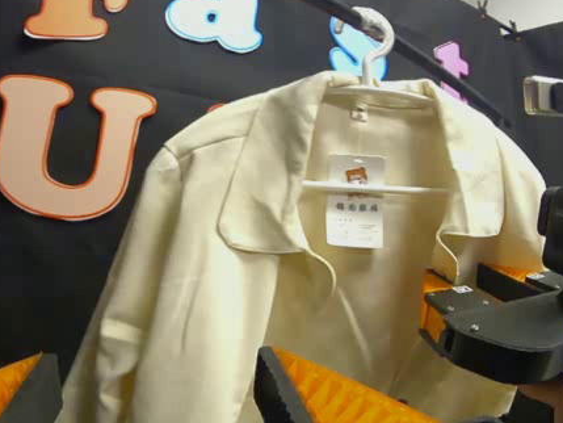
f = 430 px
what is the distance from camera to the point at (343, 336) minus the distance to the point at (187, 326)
The point at (343, 336) is 0.067 m farther back.
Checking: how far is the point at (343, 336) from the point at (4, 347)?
Somewhere around 0.819 m.
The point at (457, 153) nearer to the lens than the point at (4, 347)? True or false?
True.
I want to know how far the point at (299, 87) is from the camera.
Roughly 0.347 m.
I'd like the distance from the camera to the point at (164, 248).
That's 0.308 m.
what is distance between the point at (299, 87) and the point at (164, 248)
Straight line: 0.189 m.
